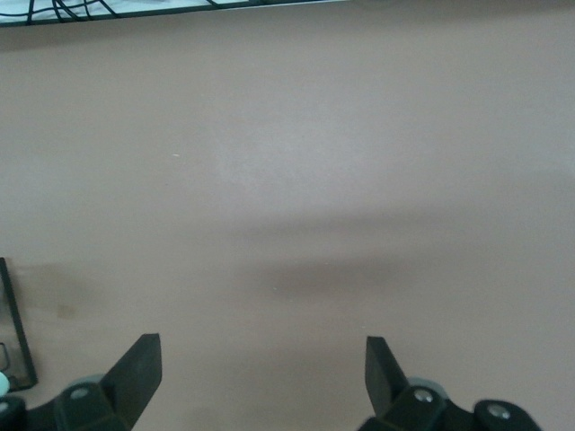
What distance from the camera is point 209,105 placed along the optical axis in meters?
0.53

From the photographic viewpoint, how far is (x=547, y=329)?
545 millimetres

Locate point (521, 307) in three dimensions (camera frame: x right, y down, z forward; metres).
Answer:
(0.366, 0.143, 0.543)

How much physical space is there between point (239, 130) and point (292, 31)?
6.57 inches

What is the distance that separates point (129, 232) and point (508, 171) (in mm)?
600

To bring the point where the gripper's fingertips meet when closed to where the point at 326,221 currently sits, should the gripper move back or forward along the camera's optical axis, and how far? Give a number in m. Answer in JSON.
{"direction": "forward", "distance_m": 0.380}

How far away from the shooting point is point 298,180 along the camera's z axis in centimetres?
54.0

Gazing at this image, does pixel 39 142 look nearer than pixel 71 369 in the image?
Yes

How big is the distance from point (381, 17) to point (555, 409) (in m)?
0.67

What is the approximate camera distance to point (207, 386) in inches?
22.81

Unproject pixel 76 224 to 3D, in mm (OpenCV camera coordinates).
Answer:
(-347, 13, 563)

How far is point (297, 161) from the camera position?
53.7cm

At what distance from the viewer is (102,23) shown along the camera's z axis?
52.9cm

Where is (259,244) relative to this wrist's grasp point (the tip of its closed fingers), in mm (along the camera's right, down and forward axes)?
(-38, -16, 388)

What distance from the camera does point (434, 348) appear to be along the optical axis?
0.56 m

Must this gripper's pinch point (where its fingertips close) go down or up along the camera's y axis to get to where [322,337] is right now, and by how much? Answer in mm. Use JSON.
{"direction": "down", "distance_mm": 135}

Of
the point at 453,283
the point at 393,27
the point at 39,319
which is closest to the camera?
the point at 393,27

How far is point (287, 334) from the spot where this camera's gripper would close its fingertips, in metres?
0.42

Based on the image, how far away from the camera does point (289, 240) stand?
0.55 m

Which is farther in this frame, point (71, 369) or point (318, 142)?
point (71, 369)

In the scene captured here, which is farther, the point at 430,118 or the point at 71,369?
the point at 71,369

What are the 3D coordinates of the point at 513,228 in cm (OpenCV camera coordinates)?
(34.5, 1.8, 53.2)

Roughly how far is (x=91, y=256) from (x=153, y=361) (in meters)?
0.50

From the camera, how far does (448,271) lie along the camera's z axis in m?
0.54

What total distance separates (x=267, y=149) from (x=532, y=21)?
429mm

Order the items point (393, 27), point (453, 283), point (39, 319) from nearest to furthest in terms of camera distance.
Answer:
1. point (393, 27)
2. point (453, 283)
3. point (39, 319)

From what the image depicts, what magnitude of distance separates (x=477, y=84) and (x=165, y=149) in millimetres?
484
